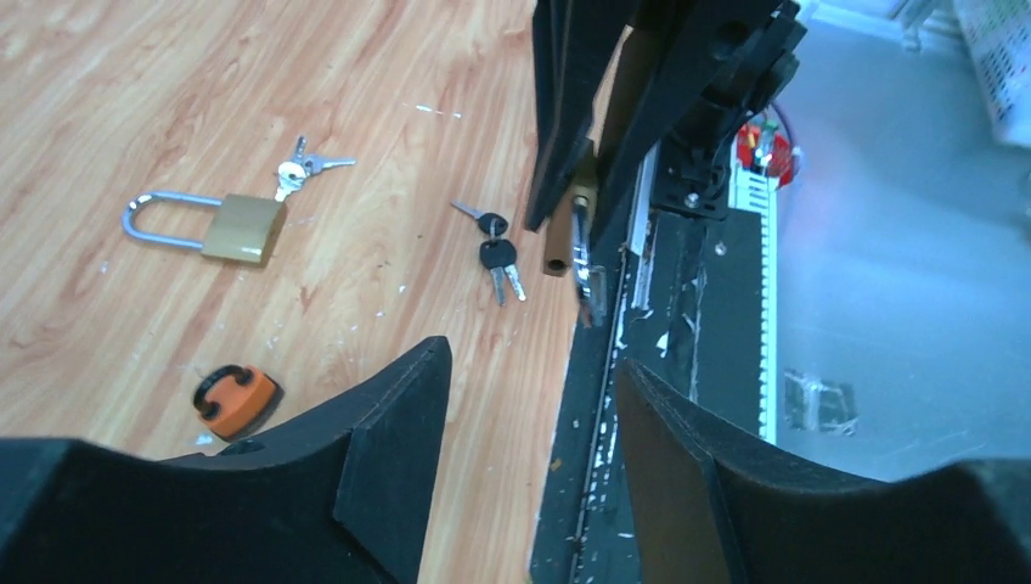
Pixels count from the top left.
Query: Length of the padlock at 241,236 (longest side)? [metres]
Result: 0.120
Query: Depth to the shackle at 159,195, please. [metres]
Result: 0.410
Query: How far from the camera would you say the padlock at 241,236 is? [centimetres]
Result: 39.1
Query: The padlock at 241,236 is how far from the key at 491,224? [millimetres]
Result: 190
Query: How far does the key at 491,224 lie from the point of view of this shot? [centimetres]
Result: 43.1
